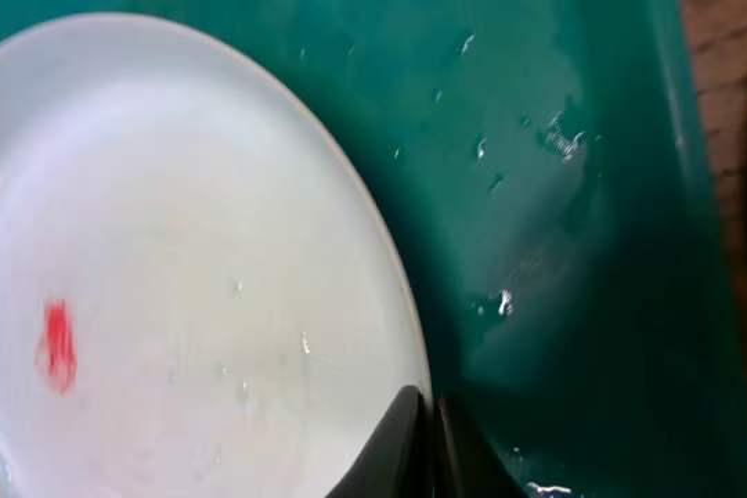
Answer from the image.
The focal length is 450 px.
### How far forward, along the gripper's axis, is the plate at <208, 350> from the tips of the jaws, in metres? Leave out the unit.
0.030

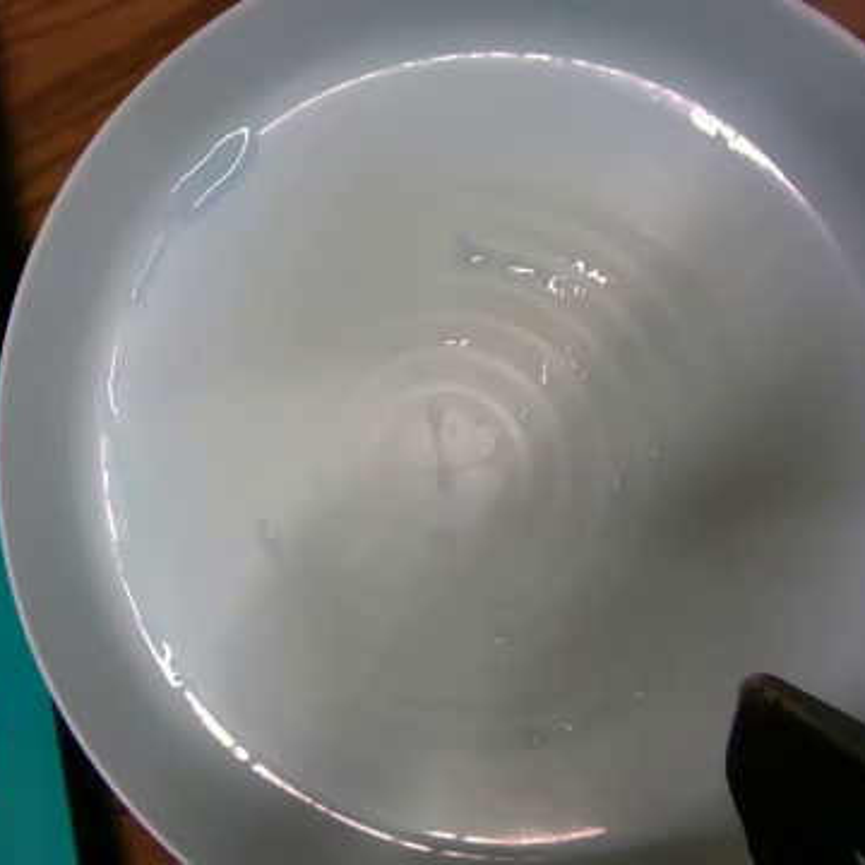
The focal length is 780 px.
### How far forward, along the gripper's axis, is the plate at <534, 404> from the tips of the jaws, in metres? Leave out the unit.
0.070

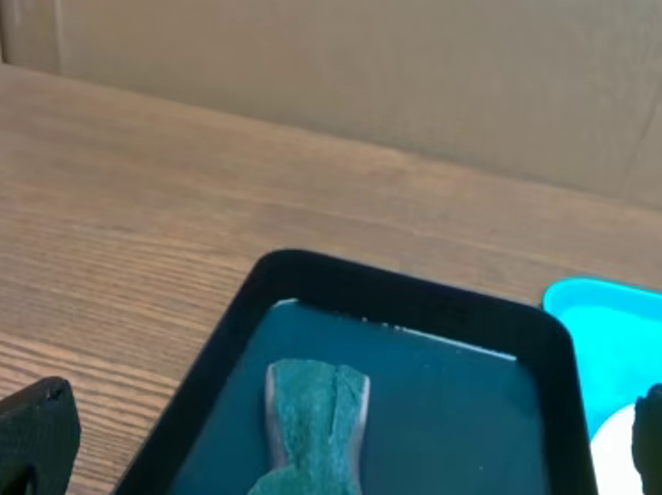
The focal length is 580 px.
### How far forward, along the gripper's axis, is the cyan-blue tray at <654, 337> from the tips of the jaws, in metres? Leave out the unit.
0.249

